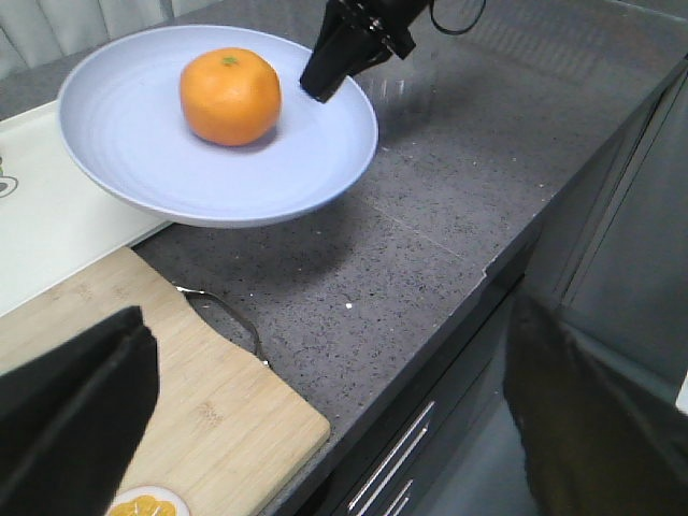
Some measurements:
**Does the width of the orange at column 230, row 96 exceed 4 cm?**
Yep.

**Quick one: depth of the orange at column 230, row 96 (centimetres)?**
36.5 cm.

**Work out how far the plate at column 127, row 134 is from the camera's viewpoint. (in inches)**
14.9 in.

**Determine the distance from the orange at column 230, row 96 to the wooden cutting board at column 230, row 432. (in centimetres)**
22.2 cm.

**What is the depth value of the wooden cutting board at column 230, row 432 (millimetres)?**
333 mm.

